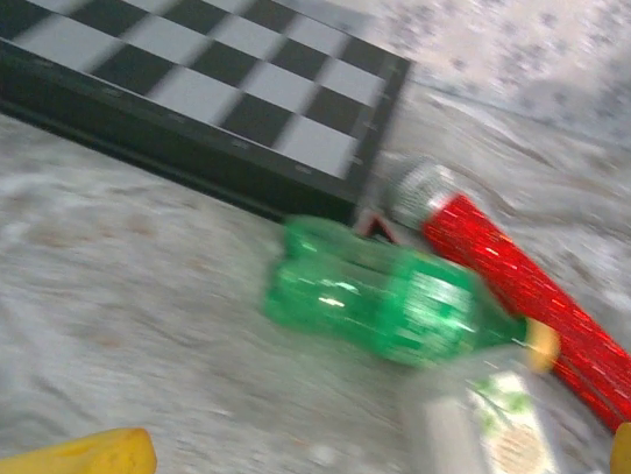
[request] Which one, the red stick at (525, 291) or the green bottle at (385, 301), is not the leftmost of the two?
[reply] the red stick
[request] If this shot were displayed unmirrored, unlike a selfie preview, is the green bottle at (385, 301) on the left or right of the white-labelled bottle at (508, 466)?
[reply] left
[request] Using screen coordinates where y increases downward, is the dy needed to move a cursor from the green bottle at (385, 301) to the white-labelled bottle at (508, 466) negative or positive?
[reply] positive
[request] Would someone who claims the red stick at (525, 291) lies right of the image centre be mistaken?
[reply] no
